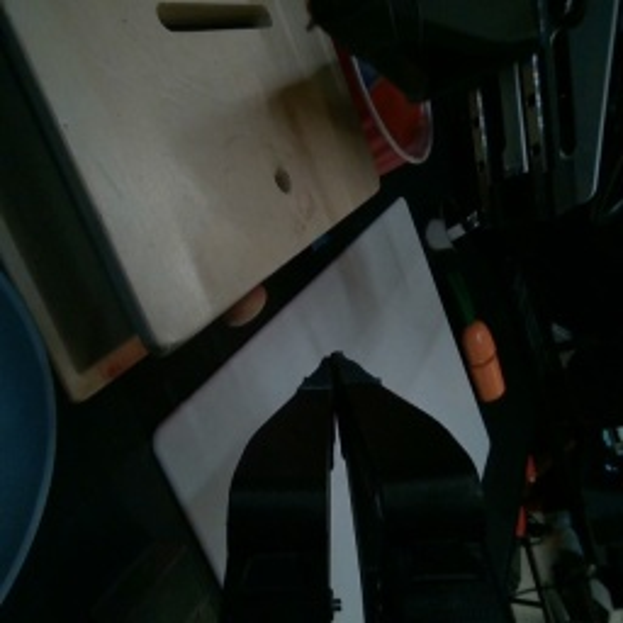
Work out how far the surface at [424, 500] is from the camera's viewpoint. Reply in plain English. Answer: Approximately 7.1 centimetres.
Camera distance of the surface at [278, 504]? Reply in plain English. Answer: 7.1 centimetres or so.
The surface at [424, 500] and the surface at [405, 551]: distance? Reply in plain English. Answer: They're about 0.8 centimetres apart.
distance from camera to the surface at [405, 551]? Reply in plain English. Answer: 7.0 centimetres or so.
